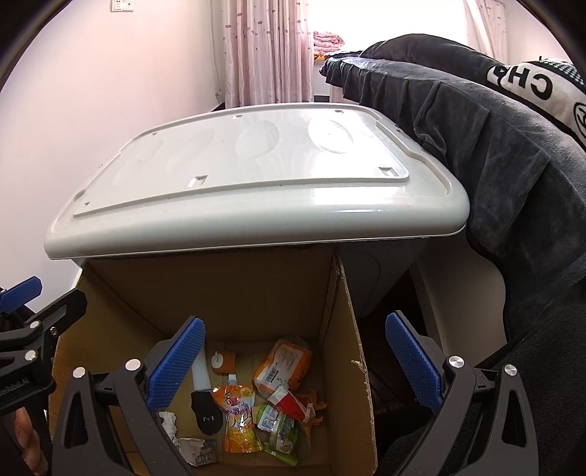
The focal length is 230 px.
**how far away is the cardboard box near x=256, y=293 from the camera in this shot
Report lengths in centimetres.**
The camera is 28.6 cm from the cardboard box near x=256, y=293.

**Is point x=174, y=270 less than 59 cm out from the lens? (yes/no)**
Yes.

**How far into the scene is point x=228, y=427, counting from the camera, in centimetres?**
Approximately 30.0 cm.

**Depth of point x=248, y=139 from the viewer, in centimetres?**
Somewhere near 31.9 cm.

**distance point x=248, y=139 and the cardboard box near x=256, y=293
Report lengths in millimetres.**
About 236 mm apart.

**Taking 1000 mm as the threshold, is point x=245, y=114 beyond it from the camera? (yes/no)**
No.

